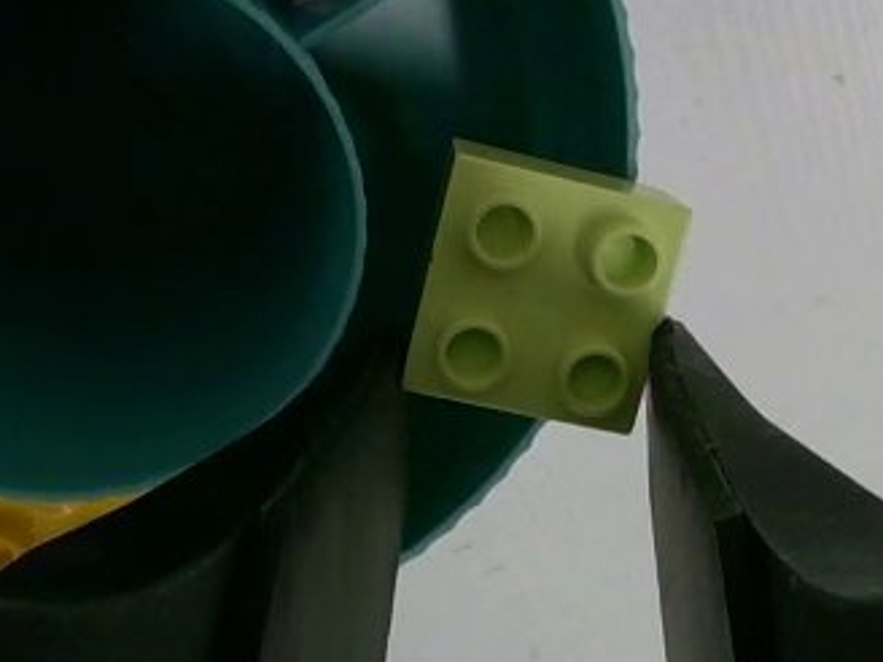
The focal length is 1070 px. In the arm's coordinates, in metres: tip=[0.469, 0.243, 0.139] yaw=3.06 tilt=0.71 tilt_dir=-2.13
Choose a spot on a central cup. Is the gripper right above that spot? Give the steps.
Central cup: pixel (44, 197)
Going straight down, the gripper lands at: (531, 349)
Offset right in the picture: about -0.065 m
Offset up in the picture: about 0.013 m
Picture right, in the arm's axes = (cos(yaw), sin(yaw)) = (cos(3.06), sin(3.06)) = (-0.997, 0.082)
Picture up, in the arm's axes = (-sin(yaw), cos(yaw)) = (-0.082, -0.997)
Move = offset right * picture right + offset up * picture up = -0.065 * (-0.997, 0.082) + 0.013 * (-0.082, -0.997) = (0.064, -0.018) m
Target = tip + move = (0.469, 0.243) + (0.064, -0.018) = (0.533, 0.225) m
Length of the move = sqrt(0.064^2 + (-0.018)^2) = 0.066 m
Lined up (within 0.02 m)? 0.066 >= 0.02, so no
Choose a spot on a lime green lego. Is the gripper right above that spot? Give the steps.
Lime green lego: pixel (553, 259)
Going straight down, the gripper lands at: (531, 349)
Offset right in the picture: about 0.000 m
Offset up in the picture: about 0.016 m
Picture right, in the arm's axes = (cos(yaw), sin(yaw)) = (cos(3.06), sin(3.06)) = (-0.997, 0.082)
Picture up, in the arm's axes = (-sin(yaw), cos(yaw)) = (-0.082, -0.997)
Move = offset right * picture right + offset up * picture up = 0.000 * (-0.997, 0.082) + 0.016 * (-0.082, -0.997) = (-0.001, -0.016) m
Target = tip + move = (0.469, 0.243) + (-0.001, -0.016) = (0.468, 0.227) m
Length of the move = sqrt((-0.001)^2 + (-0.016)^2) = 0.016 m
Lined up (within 0.02 m)? 0.016 < 0.02, so yes
